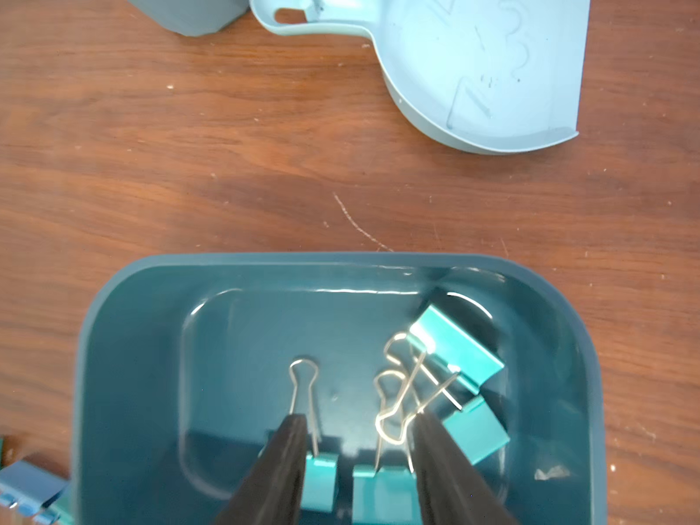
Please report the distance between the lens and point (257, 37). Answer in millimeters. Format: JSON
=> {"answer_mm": 224}
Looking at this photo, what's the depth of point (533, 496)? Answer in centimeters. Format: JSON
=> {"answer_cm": 15.9}
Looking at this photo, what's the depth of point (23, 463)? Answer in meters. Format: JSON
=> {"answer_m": 0.224}
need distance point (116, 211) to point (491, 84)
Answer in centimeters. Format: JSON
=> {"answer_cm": 29.0}
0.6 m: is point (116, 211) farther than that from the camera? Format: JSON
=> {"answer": false}
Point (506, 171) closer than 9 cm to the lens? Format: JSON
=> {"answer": false}
